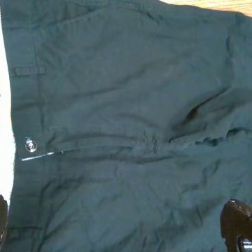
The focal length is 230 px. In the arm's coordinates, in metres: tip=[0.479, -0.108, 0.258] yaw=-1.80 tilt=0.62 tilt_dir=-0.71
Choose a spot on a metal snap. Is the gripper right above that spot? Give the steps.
Metal snap: at (31, 145)
Where the gripper would land: (60, 162)
Gap right in the picture: about -0.042 m
Gap up in the picture: about 0.024 m
Picture right, in the arm's axes = (cos(yaw), sin(yaw)) = (cos(-1.80), sin(-1.80)) = (-0.227, -0.974)
Picture up, in the arm's axes = (-sin(yaw), cos(yaw)) = (0.974, -0.227)
Move = gap right * picture right + gap up * picture up = -0.042 * (-0.227, -0.974) + 0.024 * (0.974, -0.227) = (0.033, 0.035) m
New position = tip + move = (0.479, -0.108) + (0.033, 0.035) = (0.512, -0.073) m
Length of the move = sqrt(0.033^2 + 0.035^2) = 0.048 m
Lined up (within 0.02 m)? 0.048 >= 0.02, so no
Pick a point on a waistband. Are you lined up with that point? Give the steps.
Waistband: at (3, 140)
Where the gripper would land: (60, 162)
Gap right in the picture: about -0.081 m
Gap up in the picture: about 0.031 m
Picture right, in the arm's axes = (cos(yaw), sin(yaw)) = (cos(-1.80), sin(-1.80)) = (-0.227, -0.974)
Picture up, in the arm's axes = (-sin(yaw), cos(yaw)) = (0.974, -0.227)
Move = gap right * picture right + gap up * picture up = -0.081 * (-0.227, -0.974) + 0.031 * (0.974, -0.227) = (0.049, 0.072) m
New position = tip + move = (0.479, -0.108) + (0.049, 0.072) = (0.528, -0.036) m
Length of the move = sqrt(0.049^2 + 0.072^2) = 0.087 m
Lined up (within 0.02 m)? 0.087 >= 0.02, so no
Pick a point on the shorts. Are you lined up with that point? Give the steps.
Shorts: at (143, 126)
Where the gripper would land: (60, 162)
Gap right in the picture: about 0.134 m
Gap up in the picture: about 0.060 m
Picture right, in the arm's axes = (cos(yaw), sin(yaw)) = (cos(-1.80), sin(-1.80)) = (-0.227, -0.974)
Picture up, in the arm's axes = (-sin(yaw), cos(yaw)) = (0.974, -0.227)
Move = gap right * picture right + gap up * picture up = 0.134 * (-0.227, -0.974) + 0.060 * (0.974, -0.227) = (0.028, -0.144) m
New position = tip + move = (0.479, -0.108) + (0.028, -0.144) = (0.507, -0.252) m
Length of the move = sqrt(0.028^2 + (-0.144)^2) = 0.147 m
Lined up (within 0.02 m)? 0.147 >= 0.02, so no
